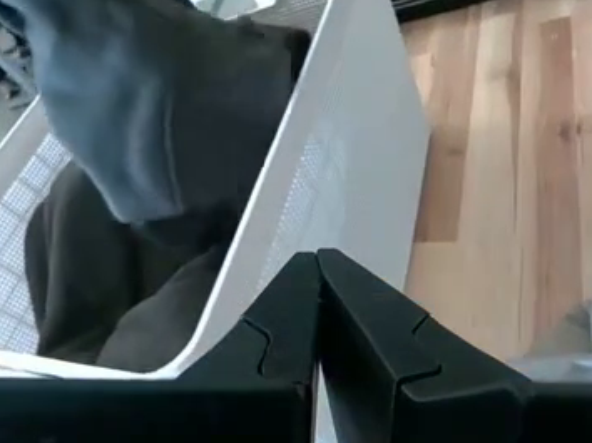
- Hit the black garment @ 114,57 from its right side, as seen in the image: would it move toward the picture's middle? Return JSON.
- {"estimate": "no"}
- If this photo were flipped vertically, which side would the black garment @ 114,57 be on, left or right? Return JSON.
- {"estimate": "left"}
